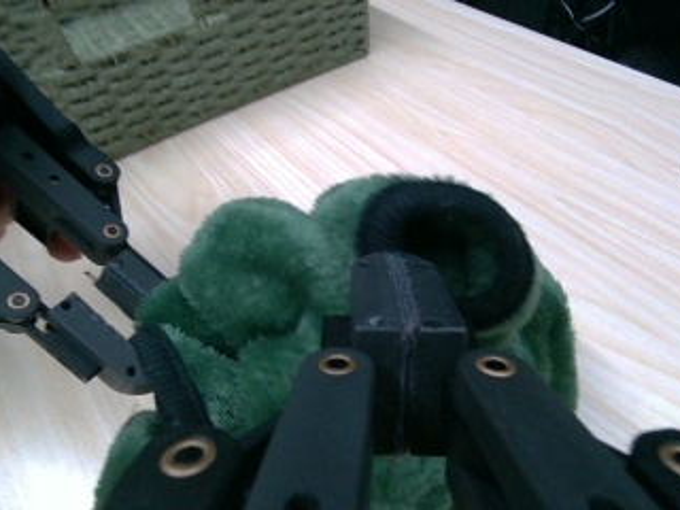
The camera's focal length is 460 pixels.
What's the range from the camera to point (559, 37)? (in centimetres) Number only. 135.4
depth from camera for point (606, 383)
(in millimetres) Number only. 213
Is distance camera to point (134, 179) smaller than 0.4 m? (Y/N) Y.
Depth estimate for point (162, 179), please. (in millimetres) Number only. 326
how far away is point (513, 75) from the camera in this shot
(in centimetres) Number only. 38.4
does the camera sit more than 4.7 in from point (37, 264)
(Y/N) Y.
